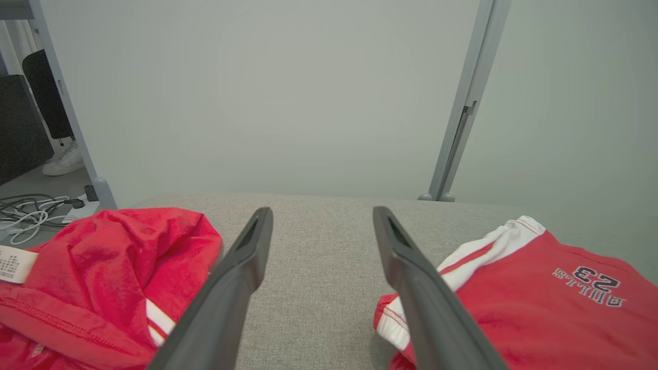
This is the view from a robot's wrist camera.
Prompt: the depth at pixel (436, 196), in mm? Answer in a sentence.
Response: Looking through the camera, pixel (436, 196) is about 748 millimetres away.

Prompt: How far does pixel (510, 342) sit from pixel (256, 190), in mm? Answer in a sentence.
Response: The real-world distance between pixel (256, 190) and pixel (510, 342) is approximately 664 millimetres.

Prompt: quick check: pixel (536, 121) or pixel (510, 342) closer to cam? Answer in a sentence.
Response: Looking at pixel (536, 121) and pixel (510, 342), what sits nearer the lens is pixel (510, 342).

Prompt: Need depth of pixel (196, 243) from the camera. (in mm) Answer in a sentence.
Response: In this image, the depth of pixel (196, 243) is roughly 251 millimetres.

